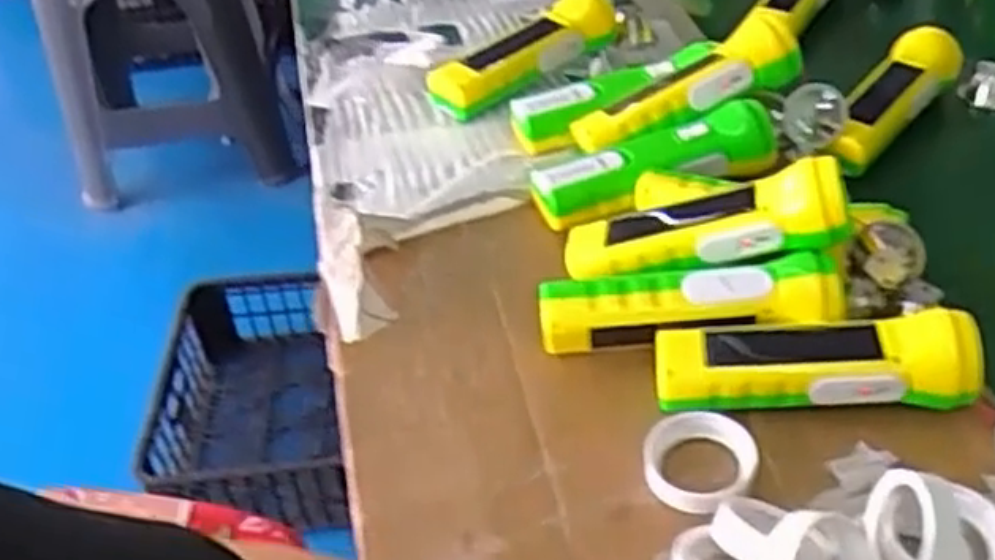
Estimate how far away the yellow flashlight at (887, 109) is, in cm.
75.2
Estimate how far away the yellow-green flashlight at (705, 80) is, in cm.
69.8
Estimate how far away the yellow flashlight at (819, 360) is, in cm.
53.3
